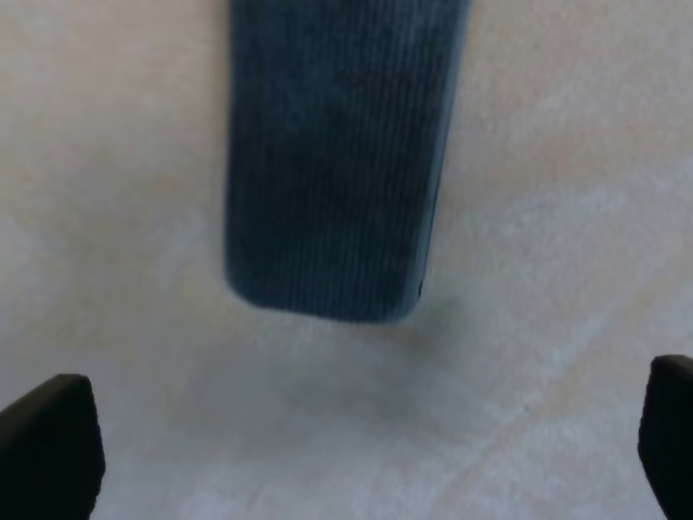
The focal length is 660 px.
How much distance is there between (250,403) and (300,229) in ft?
0.234

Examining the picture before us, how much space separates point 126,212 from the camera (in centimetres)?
20.2

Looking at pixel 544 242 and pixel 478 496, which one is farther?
pixel 478 496

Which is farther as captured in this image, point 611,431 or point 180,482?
point 180,482

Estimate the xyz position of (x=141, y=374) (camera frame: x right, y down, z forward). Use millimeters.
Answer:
(-71, 38, 225)

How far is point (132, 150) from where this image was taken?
194mm

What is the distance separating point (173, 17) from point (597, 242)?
128 mm

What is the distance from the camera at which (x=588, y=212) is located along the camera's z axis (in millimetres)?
175

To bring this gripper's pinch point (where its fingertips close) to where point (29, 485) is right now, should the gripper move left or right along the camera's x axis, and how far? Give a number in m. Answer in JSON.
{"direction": "left", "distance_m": 0.050}

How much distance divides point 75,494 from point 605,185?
0.459ft

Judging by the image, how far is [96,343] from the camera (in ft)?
0.734

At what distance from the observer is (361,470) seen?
0.223 metres

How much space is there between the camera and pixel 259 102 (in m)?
0.172

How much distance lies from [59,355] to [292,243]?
0.102m

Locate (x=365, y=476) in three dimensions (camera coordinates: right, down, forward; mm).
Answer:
(5, 72, 224)

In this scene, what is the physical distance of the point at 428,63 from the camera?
6.33 inches

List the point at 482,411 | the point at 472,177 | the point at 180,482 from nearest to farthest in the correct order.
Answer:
the point at 472,177 < the point at 482,411 < the point at 180,482

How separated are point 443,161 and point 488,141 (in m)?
0.013

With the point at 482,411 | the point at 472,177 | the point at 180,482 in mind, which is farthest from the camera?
the point at 180,482

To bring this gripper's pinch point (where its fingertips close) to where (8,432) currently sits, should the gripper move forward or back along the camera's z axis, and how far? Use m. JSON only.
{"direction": "back", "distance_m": 0.025}

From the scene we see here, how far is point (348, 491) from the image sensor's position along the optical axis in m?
0.228

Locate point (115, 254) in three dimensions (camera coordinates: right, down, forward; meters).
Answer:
(-0.074, -0.002, 0.209)

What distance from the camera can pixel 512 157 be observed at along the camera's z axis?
17.4 centimetres

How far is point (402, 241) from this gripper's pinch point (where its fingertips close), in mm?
68

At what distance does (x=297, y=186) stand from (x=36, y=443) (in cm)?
9.7

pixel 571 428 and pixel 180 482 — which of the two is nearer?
pixel 571 428

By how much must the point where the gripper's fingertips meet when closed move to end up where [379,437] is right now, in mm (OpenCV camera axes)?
(6, 30, 96)
